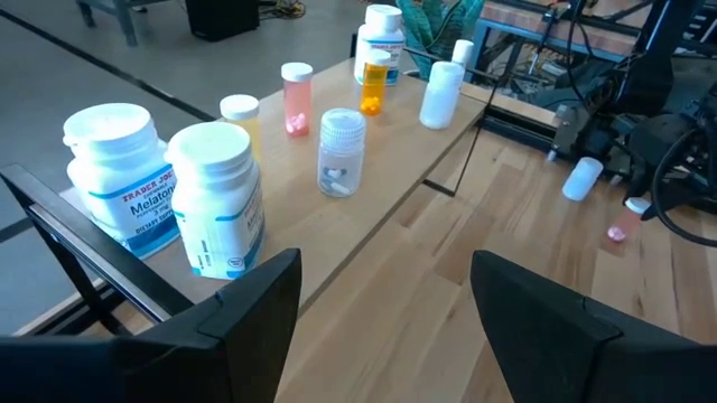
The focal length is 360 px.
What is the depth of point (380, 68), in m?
0.36
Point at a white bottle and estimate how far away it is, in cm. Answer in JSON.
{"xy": [120, 174], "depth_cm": 18.5}
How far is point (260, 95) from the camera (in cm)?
248.8
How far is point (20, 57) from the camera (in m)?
2.52
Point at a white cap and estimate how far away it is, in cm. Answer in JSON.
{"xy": [297, 72], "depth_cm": 31.0}
